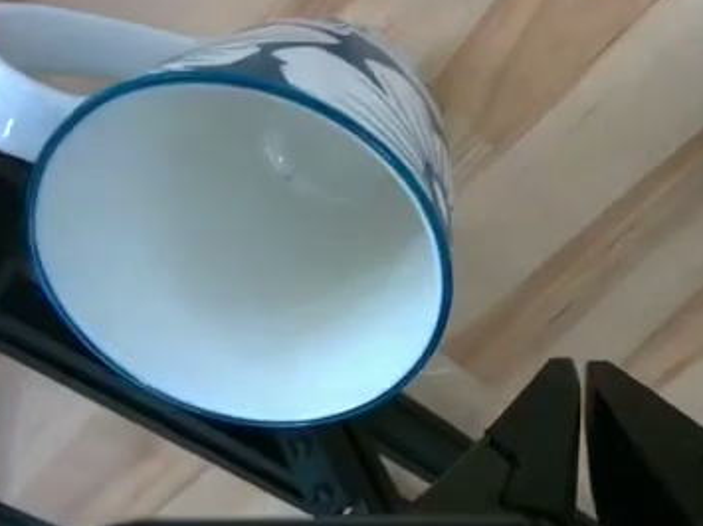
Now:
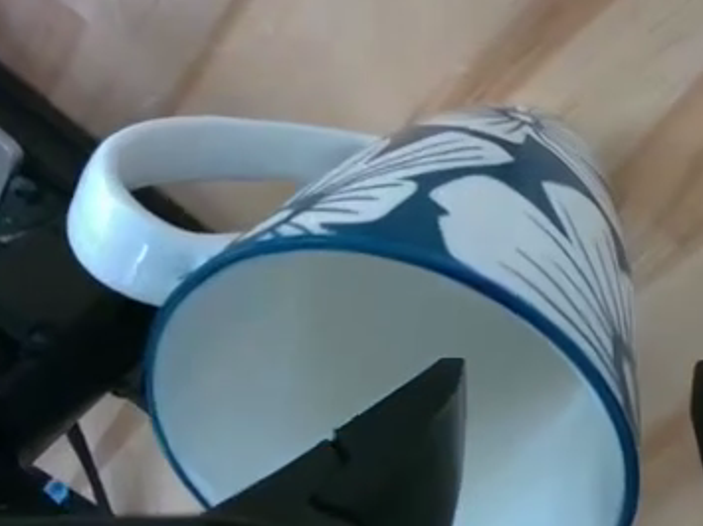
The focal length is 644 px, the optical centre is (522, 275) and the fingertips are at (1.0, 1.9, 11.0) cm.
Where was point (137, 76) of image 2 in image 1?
out of view
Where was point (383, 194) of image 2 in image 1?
[234, 52]
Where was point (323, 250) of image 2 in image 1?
[189, 82]
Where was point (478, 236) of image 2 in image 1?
[313, 78]
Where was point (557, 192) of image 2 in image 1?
[377, 67]
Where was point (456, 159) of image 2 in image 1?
[293, 37]
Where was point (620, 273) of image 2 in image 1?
[433, 133]
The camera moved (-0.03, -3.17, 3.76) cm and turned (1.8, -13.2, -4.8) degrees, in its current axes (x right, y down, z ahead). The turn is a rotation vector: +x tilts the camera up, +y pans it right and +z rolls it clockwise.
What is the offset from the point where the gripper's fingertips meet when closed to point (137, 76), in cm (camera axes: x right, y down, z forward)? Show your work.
In image 1: out of view, so can't triangulate
Estimated depth ≈ 19.2 cm
Right of the camera = (x - centre x) · depth / focal length = (137 - 522) · 19.2 / 644 = -11.5 cm
Down from the camera = (y - centre y) · depth / focal length = (76 - 275) · 19.2 / 644 = -5.9 cm
Offset = (right, down, depth) - fingertips = (-11.5, -5.9, 19.2) - (1.0, 1.9, 11.0) = (-12.5, -7.8, 8.2) cm
If I closed now, would that point be between the fingertips? no
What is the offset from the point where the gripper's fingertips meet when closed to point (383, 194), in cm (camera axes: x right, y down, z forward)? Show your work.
In image 1: (234, 52)
Lens distortion: small
With the camera's turn undone = (234, 52) rotated by (-1.8, 13.2, 4.8) degrees = (417, 73)
Parallax in y = 73 - 194 = -121 px
Pixels from centre = 73 - 275 = -202 px
Depth = (focal length · move down - pixels from centre · move ahead) / parallax = (644 · (-3.17) - (-202) · 3.76) / (-121) = (-2041.48 - (-759.52)) / (-121) = -1281.96 / (-121) = 10.6 cm
Right of the camera = (x - centre x) · depth / focal length = (383 - 522) · 10.6 / 644 = -2.3 cm
Down from the camera = (y - centre y) · depth / focal length = (194 - 275) · 10.6 / 644 = -1.3 cm
Offset = (right, down, depth) - fingertips = (-2.3, -1.3, 10.6) - (1.0, 1.9, 11.0) = (-3.3, -3.2, -0.4) cm
If I closed now, would that point be between the fingertips? no
